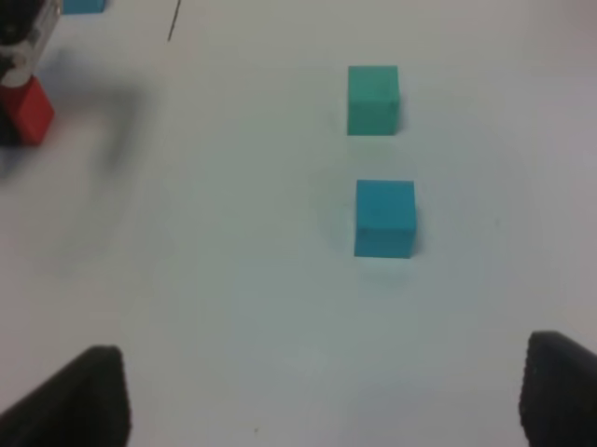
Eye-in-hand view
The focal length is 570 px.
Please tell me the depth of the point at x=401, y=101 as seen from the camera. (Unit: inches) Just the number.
19.6
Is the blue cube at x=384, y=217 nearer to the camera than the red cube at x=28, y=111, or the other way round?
blue cube
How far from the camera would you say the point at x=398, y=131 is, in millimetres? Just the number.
476
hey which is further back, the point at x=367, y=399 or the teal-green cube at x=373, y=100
teal-green cube at x=373, y=100
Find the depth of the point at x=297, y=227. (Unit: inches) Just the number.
16.5
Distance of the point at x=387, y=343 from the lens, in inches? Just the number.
14.3
